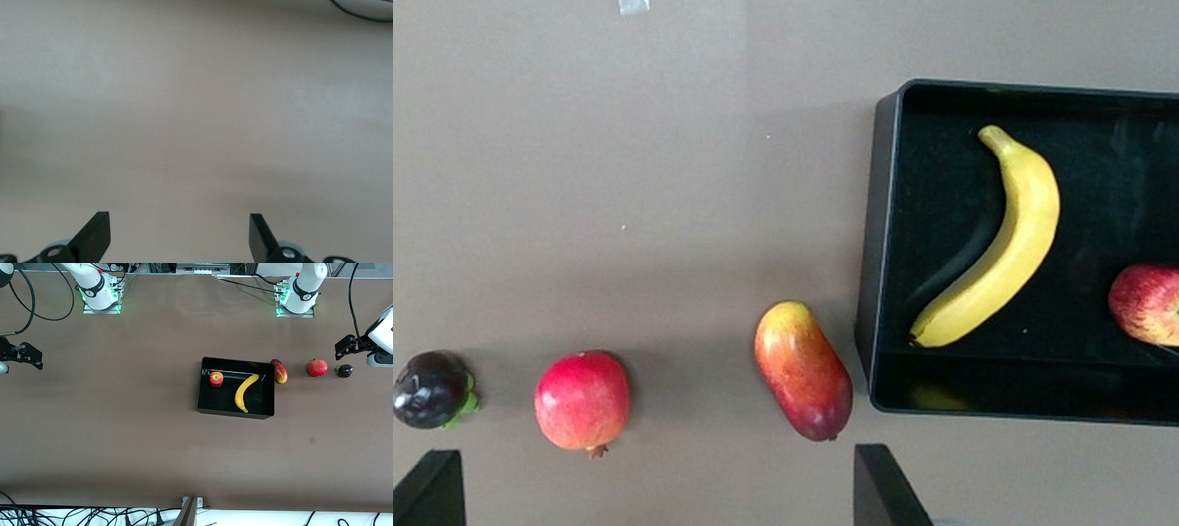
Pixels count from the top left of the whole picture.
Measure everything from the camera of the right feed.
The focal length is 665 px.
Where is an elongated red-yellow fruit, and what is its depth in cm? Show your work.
Pixel: (804, 371)
Edges: (767, 311), (838, 432)
Span in the image = sqrt((838 - 767)^2 + (432 - 311)^2) = 140 px
Real span: about 11.4 cm
Distance = focal length * real span / span in the image = 665 * 11.4 / 140 = 54.1 cm
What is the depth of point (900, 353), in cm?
58.1
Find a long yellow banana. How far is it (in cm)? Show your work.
Pixel: (1000, 240)
Edges: (964, 335), (1029, 147)
Span in the image = sqrt((1029 - 964)^2 + (335 - 147)^2) = 199 px
Real span: about 15.9 cm
Distance = focal length * real span / span in the image = 665 * 15.9 / 199 = 53.1 cm
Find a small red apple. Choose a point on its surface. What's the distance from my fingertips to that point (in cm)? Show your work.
Where the fingertips would meet: at (662, 463), depth: about 16.4 cm
Small red apple: at (1170, 306), depth: about 50.7 cm
Forward = object depth - fingertip depth = 50.7 - 16.4 = 34.3 cm
Right of the fingertips: about 37.0 cm
Down from the fingertips: about 1.1 cm
Total distance = sqrt(forward^2 + right^2 + down^2) = sqrt(34.3^2 + 37.0^2 + 1.1^2) = 50.5 cm
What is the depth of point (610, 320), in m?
0.58
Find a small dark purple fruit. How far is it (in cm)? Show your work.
Pixel: (432, 391)
Edges: (415, 356), (449, 425)
Span in the image = sqrt((449 - 415)^2 + (425 - 356)^2) = 77 px
Real span: about 6.4 cm
Distance = focal length * real span / span in the image = 665 * 6.4 / 77 = 55.3 cm
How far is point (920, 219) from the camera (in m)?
0.56
